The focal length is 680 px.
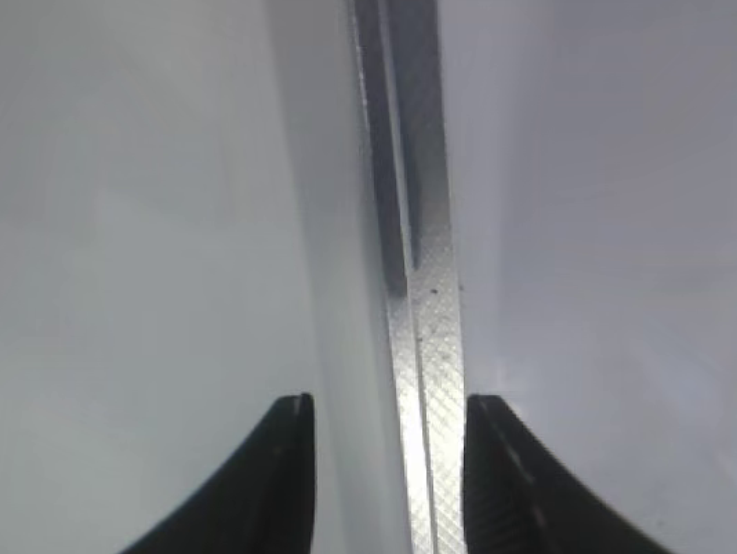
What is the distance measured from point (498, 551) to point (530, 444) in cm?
1.5

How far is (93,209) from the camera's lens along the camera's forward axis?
0.145 meters

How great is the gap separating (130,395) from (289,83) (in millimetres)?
82

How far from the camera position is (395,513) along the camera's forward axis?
179mm

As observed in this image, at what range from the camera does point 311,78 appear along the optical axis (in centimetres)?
13.7

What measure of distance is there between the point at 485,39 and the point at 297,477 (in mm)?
91

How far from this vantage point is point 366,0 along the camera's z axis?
0.434ft

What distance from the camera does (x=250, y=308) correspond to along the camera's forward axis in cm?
15.5

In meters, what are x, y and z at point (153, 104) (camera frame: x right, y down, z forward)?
(-0.043, -0.035, 0.138)

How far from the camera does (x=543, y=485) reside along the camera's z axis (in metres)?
0.087

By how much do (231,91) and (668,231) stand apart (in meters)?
0.100

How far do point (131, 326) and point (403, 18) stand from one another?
9.0cm

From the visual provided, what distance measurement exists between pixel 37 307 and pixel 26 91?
0.047m

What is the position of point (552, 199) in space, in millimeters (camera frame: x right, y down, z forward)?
(40, -17, 148)

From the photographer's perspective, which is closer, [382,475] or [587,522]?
[587,522]

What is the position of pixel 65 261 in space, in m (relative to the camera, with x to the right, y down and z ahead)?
(-0.066, -0.003, 0.150)

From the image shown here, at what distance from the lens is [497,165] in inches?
5.69

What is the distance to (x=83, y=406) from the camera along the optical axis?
0.163m

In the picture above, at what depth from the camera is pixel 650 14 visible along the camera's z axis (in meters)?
0.134

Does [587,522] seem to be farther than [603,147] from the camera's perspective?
No
